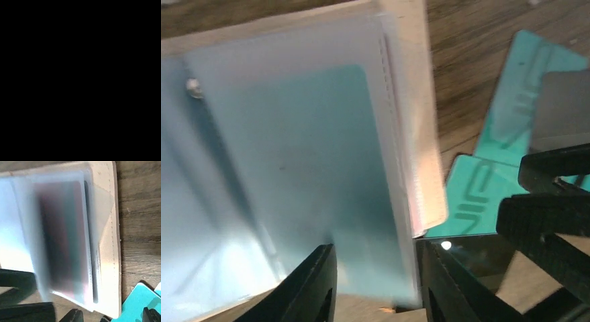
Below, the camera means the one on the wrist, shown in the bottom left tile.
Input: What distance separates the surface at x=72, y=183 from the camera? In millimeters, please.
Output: 125 millimeters
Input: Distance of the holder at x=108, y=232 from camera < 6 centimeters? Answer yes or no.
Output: No
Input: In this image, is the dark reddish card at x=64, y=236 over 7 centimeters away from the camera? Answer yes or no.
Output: Yes
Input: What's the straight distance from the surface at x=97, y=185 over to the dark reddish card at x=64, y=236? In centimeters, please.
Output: 4.7 centimeters
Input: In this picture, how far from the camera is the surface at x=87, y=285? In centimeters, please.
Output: 13.9 centimeters
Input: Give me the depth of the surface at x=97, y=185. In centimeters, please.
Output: 11.4 centimeters
